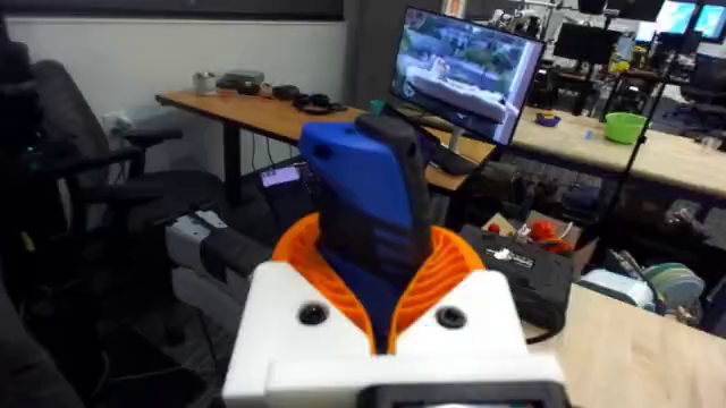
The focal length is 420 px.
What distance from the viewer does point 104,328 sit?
1.70 metres

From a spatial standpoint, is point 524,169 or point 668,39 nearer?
point 524,169

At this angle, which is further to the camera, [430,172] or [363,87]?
[363,87]

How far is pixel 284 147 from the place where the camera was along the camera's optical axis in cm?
322.4

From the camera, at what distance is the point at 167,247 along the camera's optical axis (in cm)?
54.2

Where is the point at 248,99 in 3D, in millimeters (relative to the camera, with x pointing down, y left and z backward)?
(-523, 630, -2194)

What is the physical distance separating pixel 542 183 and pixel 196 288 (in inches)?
108.18

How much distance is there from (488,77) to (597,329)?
97.3 centimetres

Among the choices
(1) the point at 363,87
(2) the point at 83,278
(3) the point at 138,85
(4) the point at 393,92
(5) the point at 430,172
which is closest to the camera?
(2) the point at 83,278

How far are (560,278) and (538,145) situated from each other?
1422mm

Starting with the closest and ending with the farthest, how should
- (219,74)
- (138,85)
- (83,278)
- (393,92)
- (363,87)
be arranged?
(83,278)
(393,92)
(138,85)
(219,74)
(363,87)

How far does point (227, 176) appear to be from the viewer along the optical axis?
8.630ft

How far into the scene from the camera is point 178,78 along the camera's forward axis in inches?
90.77

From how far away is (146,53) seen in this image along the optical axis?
2.12m

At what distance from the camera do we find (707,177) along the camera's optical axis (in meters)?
1.90

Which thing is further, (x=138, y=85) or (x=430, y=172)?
(x=138, y=85)

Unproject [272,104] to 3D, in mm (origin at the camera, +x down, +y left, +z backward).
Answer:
(-481, 492, -2140)

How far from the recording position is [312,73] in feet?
10.67

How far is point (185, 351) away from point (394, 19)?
2690 mm

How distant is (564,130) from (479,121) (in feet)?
3.64

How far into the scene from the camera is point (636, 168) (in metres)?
1.90

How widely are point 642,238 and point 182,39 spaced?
8.558 ft

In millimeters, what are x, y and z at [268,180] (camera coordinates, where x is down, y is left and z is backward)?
(-49, 284, -1179)
